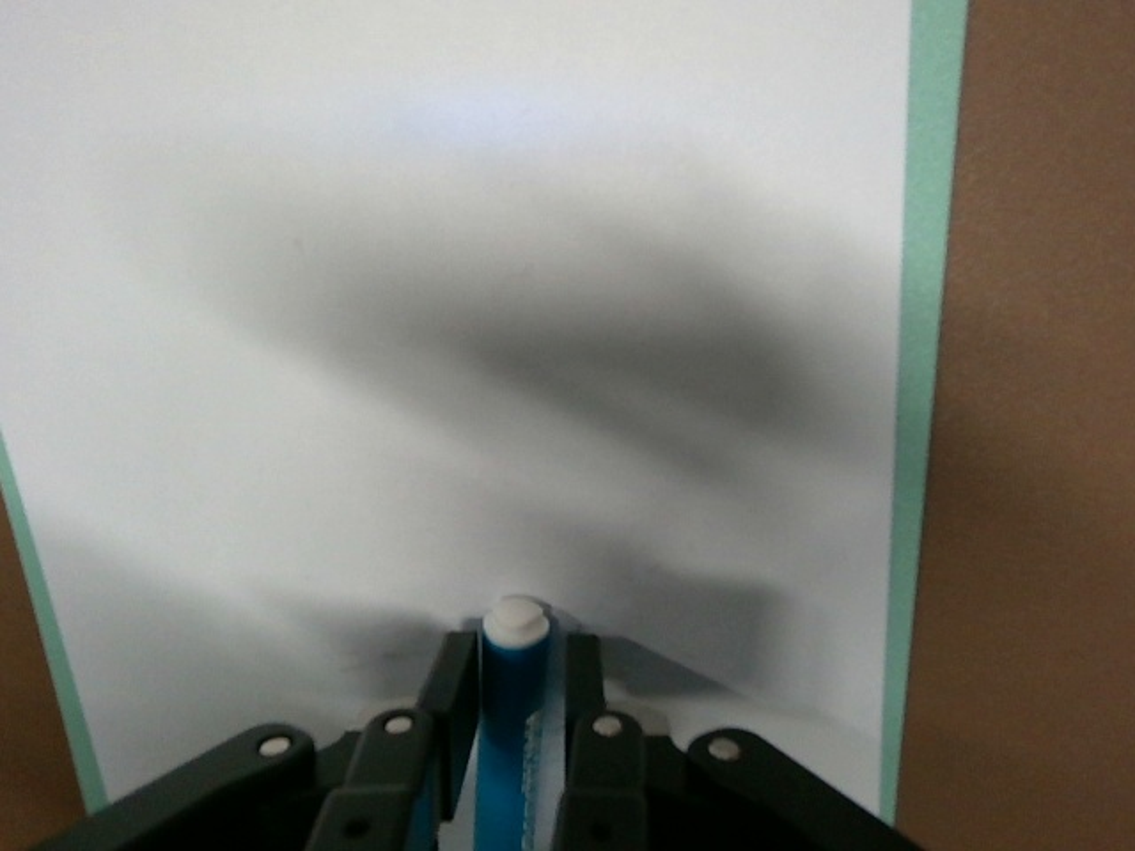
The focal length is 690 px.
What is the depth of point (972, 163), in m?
0.13
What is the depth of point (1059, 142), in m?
0.13
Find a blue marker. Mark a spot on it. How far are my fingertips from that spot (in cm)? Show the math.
Where the fingertips would meet: pixel (526, 678), depth: about 16.4 cm
Blue marker: pixel (518, 628), depth: about 15.1 cm
Forward = object depth - fingertip depth = 15.1 - 16.4 = -1.3 cm
Right of the fingertips: about -0.1 cm
Down from the fingertips: about -1.6 cm
Total distance = sqrt(forward^2 + right^2 + down^2) = sqrt((-1.3)^2 + (-0.1)^2 + (-1.6)^2) = 2.1 cm
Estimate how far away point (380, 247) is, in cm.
14.6
